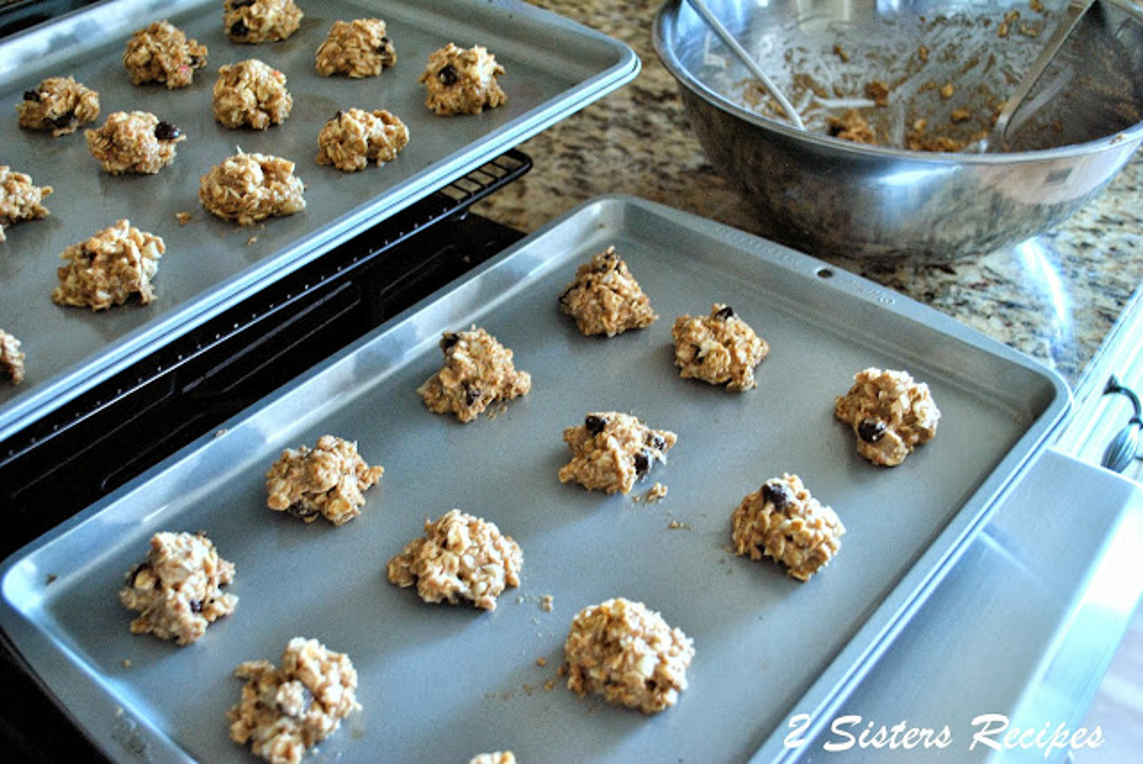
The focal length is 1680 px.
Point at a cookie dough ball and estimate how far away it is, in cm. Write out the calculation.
Pixel: (459, 561)
Edges: (386, 564), (522, 559)
Apparent size = √((522 − 386)² + (564 − 559)²) = 136 px
True size ≈ 4.8 cm
Depth = focal length × true size ÷ apparent size = 1680 × 4.8 ÷ 136 = 59.3 cm
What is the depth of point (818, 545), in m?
0.598
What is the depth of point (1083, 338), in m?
0.729
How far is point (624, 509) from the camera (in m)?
0.629
